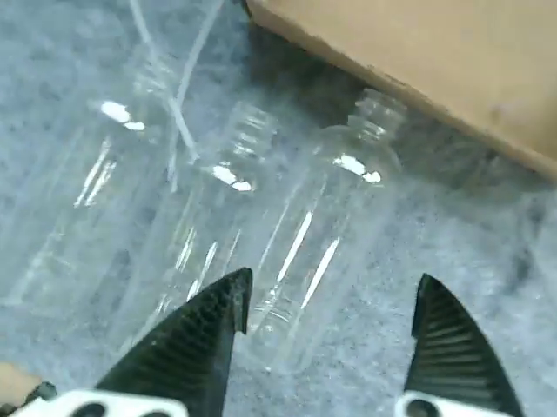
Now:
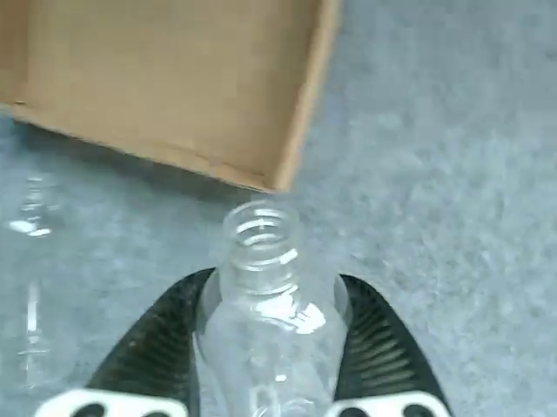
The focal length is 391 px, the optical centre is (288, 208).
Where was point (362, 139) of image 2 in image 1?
out of view
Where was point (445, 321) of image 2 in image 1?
out of view
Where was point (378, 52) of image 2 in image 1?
out of view
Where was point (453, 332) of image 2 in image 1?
out of view
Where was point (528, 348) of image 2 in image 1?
out of view
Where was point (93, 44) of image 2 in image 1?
out of view
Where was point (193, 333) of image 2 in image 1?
on the gripper
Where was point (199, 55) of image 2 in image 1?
out of view
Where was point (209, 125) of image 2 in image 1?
[495, 89]
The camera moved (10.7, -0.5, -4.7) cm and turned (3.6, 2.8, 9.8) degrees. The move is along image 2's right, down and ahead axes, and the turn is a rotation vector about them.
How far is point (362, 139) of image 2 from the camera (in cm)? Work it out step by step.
Match in image 1: out of view, so can't triangulate
Depth by eye ≈ 21.3 cm
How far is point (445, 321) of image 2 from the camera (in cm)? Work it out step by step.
Match in image 1: out of view, so can't triangulate
Depth by eye ≈ 23.2 cm
